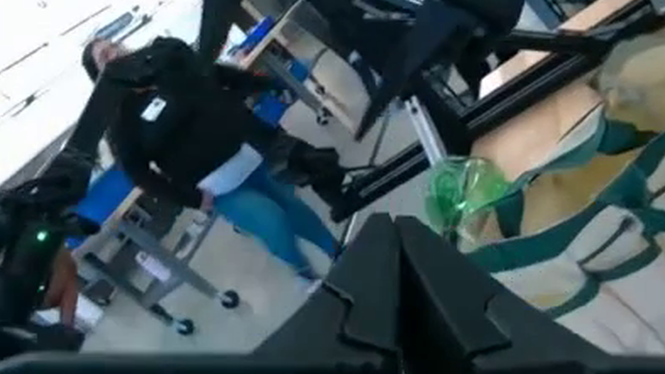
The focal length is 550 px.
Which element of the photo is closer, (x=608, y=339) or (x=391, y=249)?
(x=391, y=249)

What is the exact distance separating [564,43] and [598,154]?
356 mm

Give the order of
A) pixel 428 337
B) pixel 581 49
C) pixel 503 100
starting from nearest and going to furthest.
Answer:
1. pixel 428 337
2. pixel 581 49
3. pixel 503 100

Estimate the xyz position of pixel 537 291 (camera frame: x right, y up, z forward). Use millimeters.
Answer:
(112, -57, 302)

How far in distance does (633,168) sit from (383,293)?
24.7cm

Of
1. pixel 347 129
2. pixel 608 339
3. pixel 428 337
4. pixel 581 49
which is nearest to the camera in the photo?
pixel 428 337

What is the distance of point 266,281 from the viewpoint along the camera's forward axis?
3.690 metres

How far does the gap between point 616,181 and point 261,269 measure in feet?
12.329

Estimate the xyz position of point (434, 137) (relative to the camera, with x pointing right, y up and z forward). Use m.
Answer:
(0.140, 0.068, 0.751)

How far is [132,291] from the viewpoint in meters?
3.990

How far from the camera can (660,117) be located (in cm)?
34.0

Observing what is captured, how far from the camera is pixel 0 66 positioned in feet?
15.623

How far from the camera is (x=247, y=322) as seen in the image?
11.327ft

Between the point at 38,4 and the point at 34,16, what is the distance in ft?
0.373

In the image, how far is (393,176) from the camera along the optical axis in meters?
0.884

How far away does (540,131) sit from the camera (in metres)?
0.668

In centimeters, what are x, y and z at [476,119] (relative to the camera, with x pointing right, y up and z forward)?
(21.1, 9.9, 79.3)

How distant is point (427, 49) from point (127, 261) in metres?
3.914

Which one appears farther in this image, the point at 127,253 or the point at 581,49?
the point at 127,253

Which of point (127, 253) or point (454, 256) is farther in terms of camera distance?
point (127, 253)

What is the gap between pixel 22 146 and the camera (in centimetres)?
486.8

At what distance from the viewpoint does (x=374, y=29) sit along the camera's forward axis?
0.726 meters

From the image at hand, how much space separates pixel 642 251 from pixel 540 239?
0.054 metres
